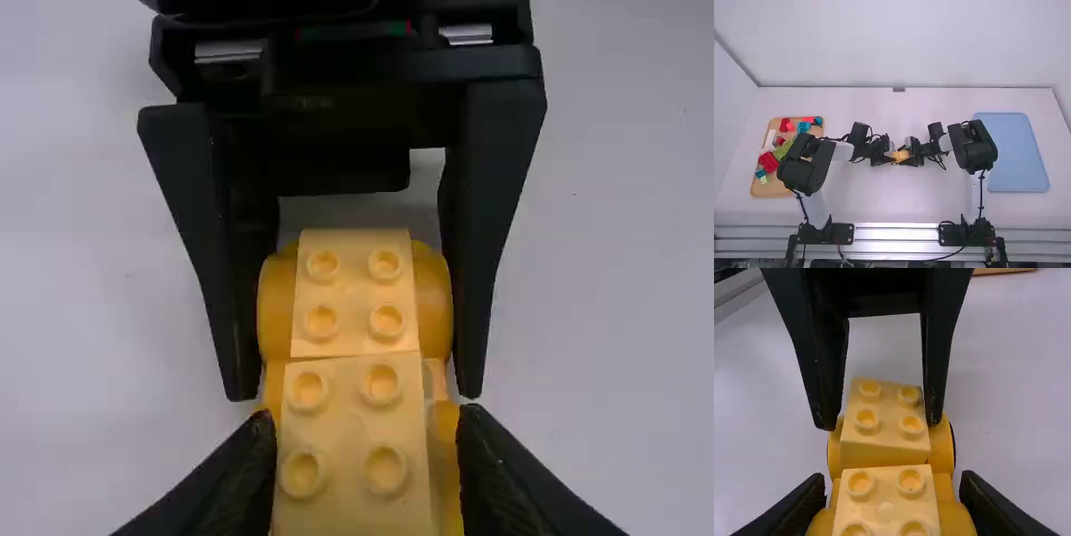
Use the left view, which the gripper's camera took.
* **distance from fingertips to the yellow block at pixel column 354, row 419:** 0.004 metres
